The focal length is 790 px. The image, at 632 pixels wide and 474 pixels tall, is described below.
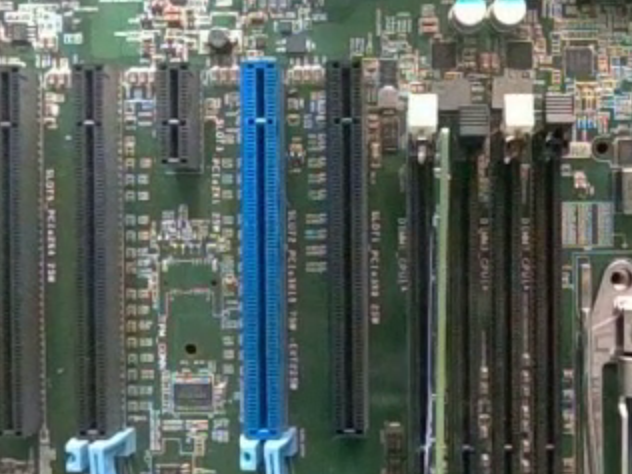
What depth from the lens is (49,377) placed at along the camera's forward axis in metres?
0.206

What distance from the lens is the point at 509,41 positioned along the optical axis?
0.193 meters

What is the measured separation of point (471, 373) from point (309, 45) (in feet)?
0.299

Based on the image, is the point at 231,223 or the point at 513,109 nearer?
the point at 513,109

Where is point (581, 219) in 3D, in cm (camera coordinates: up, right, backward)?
(0.4, 6.6, -19.1)

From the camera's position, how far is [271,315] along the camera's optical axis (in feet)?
0.636

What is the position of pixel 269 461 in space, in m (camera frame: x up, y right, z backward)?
(-0.053, -0.011, -0.189)

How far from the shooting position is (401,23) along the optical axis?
0.644 ft

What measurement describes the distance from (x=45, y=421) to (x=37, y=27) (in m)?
0.100

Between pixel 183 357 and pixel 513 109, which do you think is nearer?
pixel 513 109

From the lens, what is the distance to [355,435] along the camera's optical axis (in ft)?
0.626

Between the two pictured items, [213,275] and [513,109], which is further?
[213,275]

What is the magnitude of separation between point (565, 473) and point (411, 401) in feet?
0.139

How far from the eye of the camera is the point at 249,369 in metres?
0.193

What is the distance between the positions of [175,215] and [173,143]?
0.062 feet

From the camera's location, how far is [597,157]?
0.191 metres

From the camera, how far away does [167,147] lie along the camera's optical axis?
195 mm

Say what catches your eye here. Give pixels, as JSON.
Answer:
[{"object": "ram", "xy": [443, 309]}]
